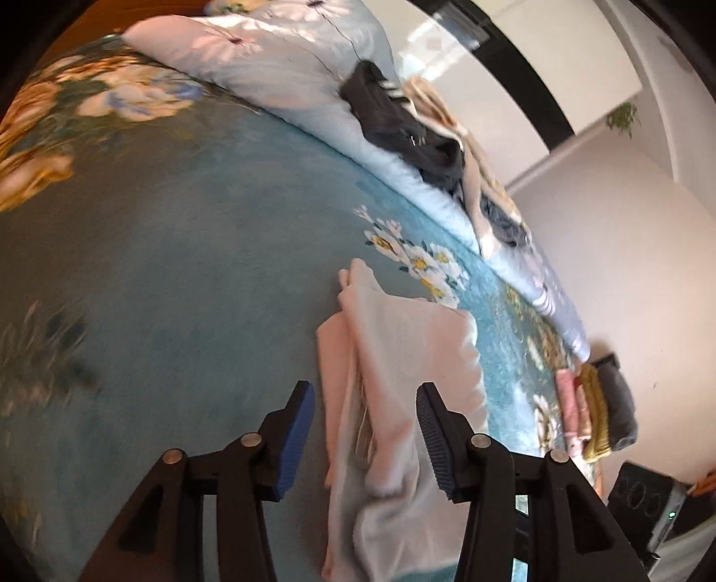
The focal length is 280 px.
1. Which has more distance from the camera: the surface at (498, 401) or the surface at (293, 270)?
The surface at (498, 401)
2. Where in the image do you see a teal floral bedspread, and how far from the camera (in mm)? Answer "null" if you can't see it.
(179, 268), 156 millimeters
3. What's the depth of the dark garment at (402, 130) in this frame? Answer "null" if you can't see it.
About 356 millimeters
